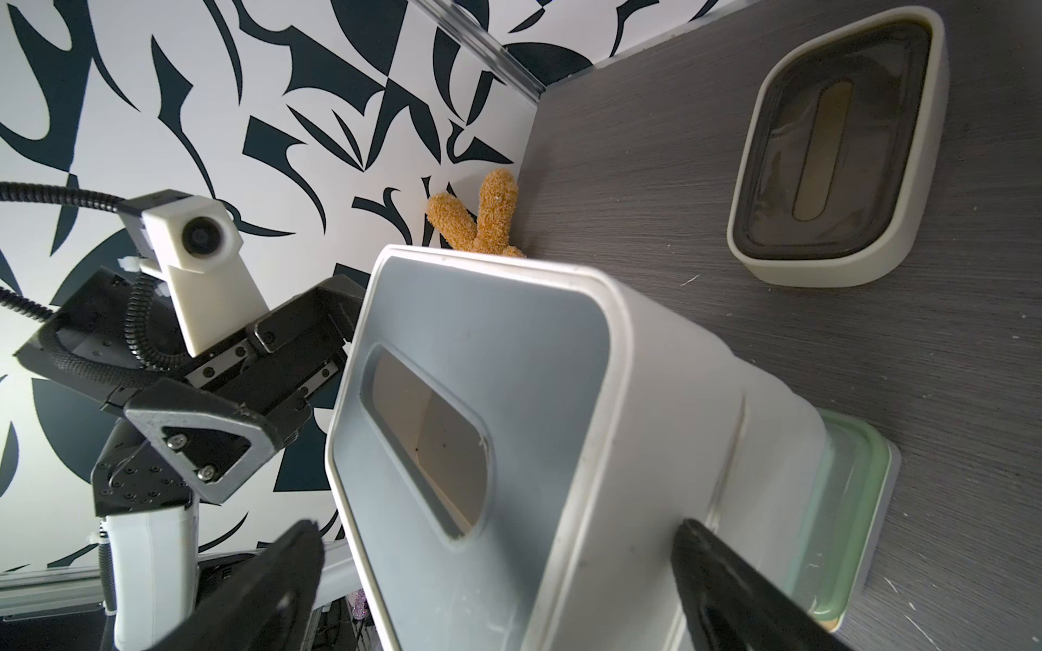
| approx. length of the dark lid | 18.0 cm |
| camera-to-brown plush bunny distance | 66.5 cm |
| 3D dist the brown plush bunny at (497,210) to the dark lid at (834,152) | 46.5 cm |
| the dark lid depth estimate | 30.2 cm |
